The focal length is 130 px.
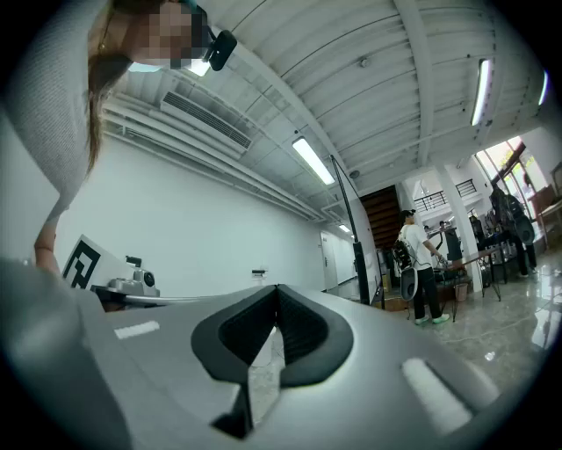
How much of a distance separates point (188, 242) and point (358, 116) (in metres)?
2.713

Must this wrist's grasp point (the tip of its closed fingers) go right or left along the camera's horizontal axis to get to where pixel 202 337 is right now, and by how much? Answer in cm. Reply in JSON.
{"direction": "left", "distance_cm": 3.1}

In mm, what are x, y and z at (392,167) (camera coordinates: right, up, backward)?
(2355, 1152, -2149)

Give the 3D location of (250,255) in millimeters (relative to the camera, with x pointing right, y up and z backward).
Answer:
(-451, -517, -2032)

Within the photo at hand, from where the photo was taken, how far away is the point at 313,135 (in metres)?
1.657

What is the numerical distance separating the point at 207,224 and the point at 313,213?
8.474ft

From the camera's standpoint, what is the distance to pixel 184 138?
1245 millimetres

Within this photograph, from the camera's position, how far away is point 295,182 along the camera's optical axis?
2651 mm

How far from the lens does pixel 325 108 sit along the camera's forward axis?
1267mm

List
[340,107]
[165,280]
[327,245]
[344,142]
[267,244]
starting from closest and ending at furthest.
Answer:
[165,280] < [340,107] < [344,142] < [267,244] < [327,245]

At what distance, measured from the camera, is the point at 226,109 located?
4.018ft

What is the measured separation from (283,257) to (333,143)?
7.180ft

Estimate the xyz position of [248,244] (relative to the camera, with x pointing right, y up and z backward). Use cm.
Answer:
(-48.5, -35.5, -206.9)

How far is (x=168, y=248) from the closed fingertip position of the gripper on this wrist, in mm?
1697

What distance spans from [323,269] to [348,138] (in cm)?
325.6

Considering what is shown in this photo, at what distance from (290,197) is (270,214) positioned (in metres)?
0.528

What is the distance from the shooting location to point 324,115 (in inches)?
53.40

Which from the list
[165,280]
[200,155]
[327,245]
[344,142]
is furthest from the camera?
[327,245]

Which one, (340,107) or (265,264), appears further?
(265,264)

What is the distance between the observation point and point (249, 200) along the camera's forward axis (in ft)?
7.792

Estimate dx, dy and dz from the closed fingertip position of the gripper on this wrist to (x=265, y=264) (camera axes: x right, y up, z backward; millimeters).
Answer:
(-226, -656, -2087)

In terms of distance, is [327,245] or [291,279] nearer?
[291,279]

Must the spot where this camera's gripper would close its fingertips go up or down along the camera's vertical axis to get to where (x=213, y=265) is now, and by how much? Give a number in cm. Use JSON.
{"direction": "down", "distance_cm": 50.8}

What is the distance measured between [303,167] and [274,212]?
1104mm

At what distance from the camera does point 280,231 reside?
2.734 metres

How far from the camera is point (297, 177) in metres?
2.519

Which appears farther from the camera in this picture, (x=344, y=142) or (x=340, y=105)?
(x=344, y=142)
